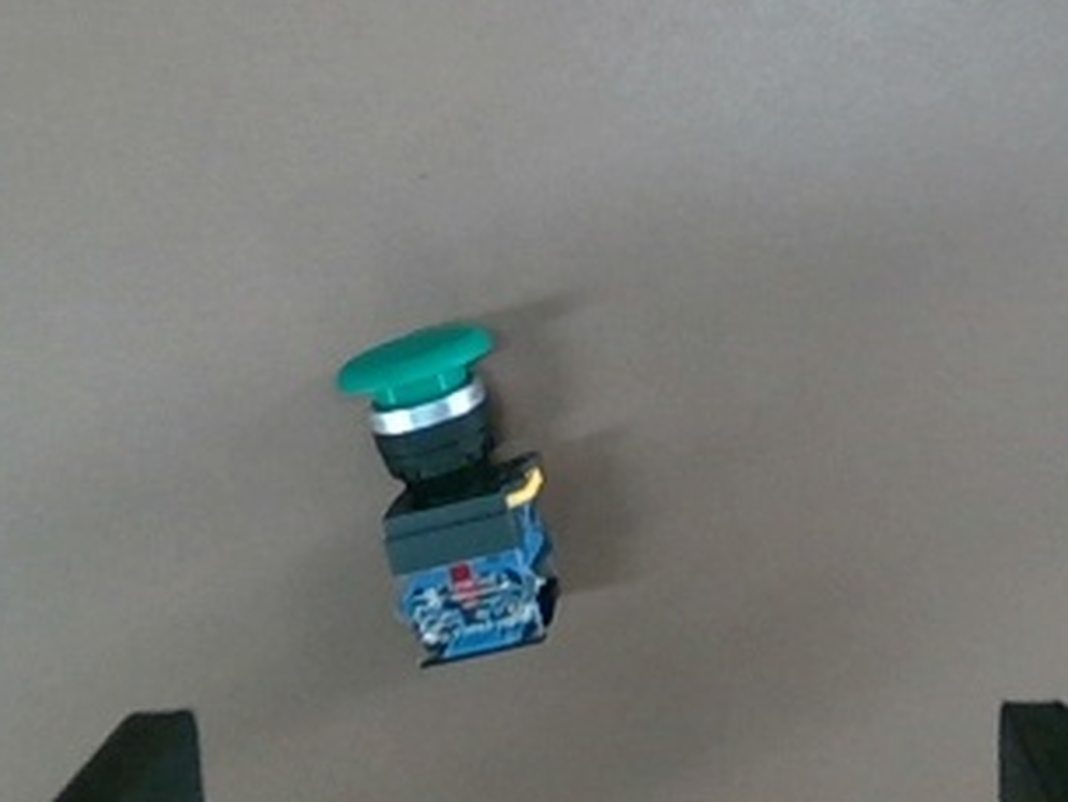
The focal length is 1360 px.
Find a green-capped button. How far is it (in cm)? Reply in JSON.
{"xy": [414, 369], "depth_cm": 32.9}
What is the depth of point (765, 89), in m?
0.343
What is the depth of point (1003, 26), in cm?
33.8
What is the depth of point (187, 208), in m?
0.354
